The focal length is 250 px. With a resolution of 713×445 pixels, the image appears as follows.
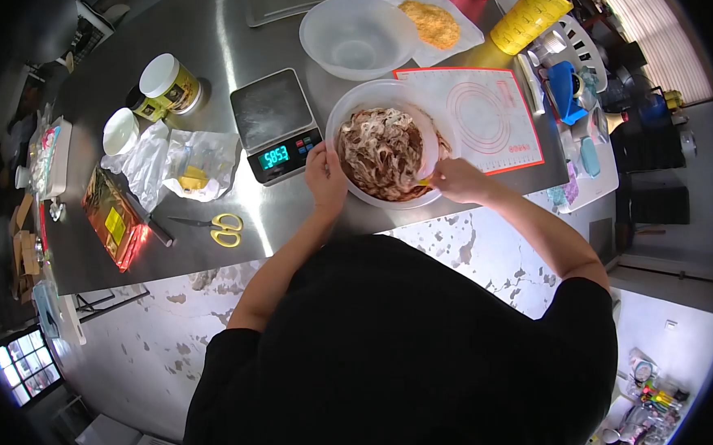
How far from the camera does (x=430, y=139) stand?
19.11 inches

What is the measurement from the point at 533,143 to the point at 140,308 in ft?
8.316

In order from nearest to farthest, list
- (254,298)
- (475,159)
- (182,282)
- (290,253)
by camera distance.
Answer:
(254,298), (290,253), (475,159), (182,282)

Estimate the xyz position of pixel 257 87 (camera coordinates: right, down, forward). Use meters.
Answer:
(-0.210, -0.284, 0.442)

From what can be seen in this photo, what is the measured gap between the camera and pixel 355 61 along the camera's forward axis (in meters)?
0.515

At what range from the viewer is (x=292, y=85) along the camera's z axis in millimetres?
444

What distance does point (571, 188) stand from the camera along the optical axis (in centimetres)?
63.3

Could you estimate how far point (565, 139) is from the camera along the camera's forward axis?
648 mm

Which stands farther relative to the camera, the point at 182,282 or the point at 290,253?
the point at 182,282

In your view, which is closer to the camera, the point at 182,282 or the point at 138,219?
the point at 138,219

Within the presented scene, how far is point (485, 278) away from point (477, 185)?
1434mm

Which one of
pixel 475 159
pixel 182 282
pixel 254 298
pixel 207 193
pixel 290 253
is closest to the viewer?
pixel 254 298

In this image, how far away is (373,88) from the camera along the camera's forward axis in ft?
1.391

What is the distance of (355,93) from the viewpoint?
1.340 ft

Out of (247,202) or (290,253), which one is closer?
(290,253)

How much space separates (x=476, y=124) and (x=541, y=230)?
1.270 feet

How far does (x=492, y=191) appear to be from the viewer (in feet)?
0.993

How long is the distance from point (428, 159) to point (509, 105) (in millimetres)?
360

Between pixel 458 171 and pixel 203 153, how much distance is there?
1.715 ft

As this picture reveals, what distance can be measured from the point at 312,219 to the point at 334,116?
0.182 metres

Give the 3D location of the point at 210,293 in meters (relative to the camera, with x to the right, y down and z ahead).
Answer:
(-0.907, 0.442, 1.313)

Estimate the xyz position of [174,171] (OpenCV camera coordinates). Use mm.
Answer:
(-408, -114, 442)

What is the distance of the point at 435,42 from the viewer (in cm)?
52.6
